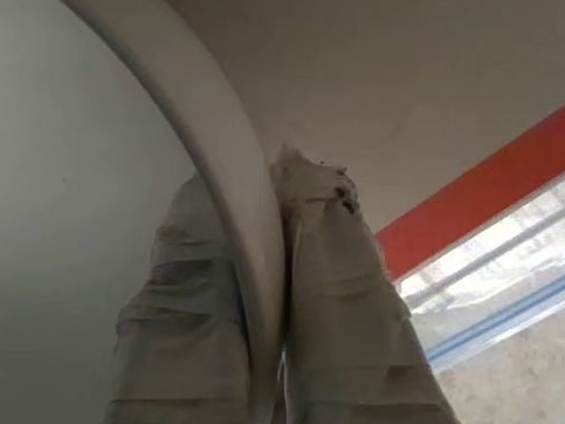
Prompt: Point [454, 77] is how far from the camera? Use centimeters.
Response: 13.7

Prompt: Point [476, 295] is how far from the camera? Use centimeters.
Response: 33.7

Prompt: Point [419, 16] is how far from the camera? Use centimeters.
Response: 13.6

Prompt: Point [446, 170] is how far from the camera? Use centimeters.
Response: 14.3

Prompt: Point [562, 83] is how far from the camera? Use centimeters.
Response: 13.3

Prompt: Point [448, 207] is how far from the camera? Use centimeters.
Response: 14.5

